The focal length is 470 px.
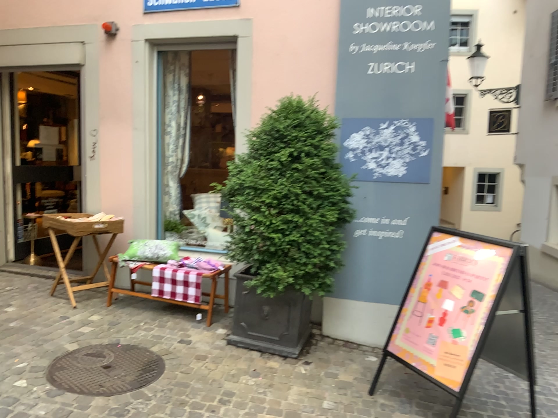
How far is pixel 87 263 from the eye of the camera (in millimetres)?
4762

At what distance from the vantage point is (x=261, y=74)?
4031mm

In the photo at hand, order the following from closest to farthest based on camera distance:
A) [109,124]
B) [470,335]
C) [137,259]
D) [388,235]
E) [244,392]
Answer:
[470,335] → [244,392] → [388,235] → [137,259] → [109,124]

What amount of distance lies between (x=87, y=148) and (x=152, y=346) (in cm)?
257

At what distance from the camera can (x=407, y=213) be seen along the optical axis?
366cm

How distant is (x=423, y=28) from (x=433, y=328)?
2.25 meters

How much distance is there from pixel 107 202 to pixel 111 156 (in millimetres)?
459

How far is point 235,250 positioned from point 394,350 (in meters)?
1.30

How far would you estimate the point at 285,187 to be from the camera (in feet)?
9.82

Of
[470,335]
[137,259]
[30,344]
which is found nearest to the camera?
[470,335]

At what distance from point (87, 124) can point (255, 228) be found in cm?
277

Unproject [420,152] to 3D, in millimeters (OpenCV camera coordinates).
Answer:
(1137, -442, 3619)

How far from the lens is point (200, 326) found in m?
3.78

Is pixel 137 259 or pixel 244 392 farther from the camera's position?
pixel 137 259

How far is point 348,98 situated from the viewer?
12.3 ft

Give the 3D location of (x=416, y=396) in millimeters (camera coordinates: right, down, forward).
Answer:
(896, 1182, 2938)

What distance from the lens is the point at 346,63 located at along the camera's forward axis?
12.4 feet

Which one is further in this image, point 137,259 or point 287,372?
point 137,259

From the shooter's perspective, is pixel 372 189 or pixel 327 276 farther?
pixel 372 189

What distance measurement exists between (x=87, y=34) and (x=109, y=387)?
3566mm

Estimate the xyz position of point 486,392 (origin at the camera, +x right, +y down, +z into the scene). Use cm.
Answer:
(140, 121, 308)

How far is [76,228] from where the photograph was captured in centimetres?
392

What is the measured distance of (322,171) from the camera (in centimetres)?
312
